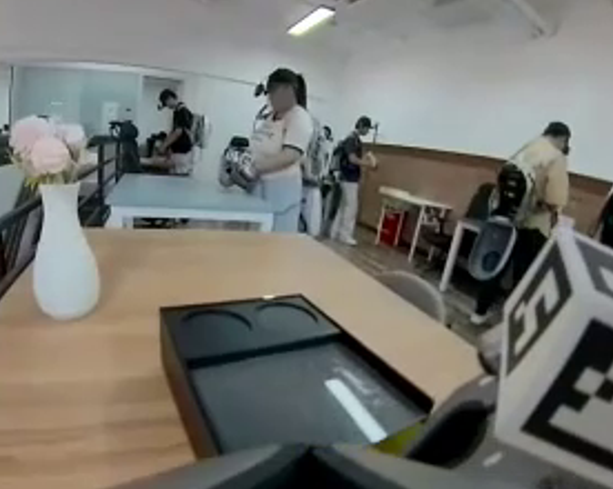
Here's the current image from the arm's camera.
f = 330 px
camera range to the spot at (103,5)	4.267 metres
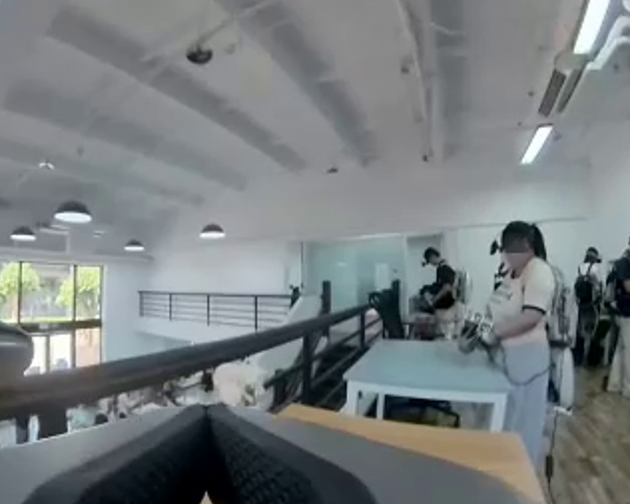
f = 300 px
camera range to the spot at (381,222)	6.186 metres
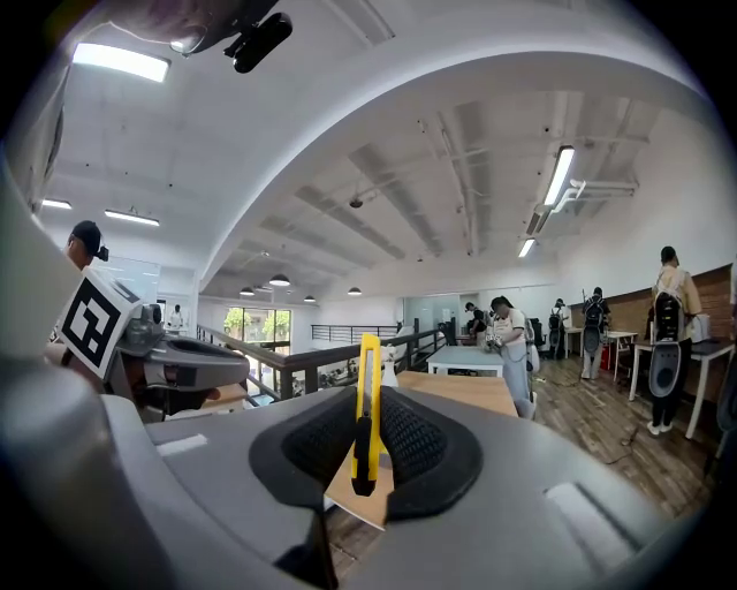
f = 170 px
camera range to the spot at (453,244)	5.272 metres
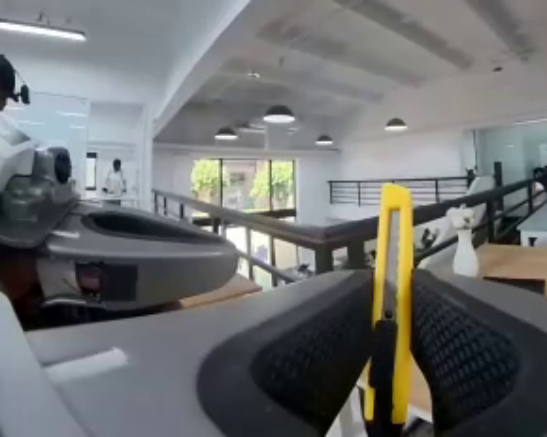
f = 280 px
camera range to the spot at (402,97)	6.427 metres
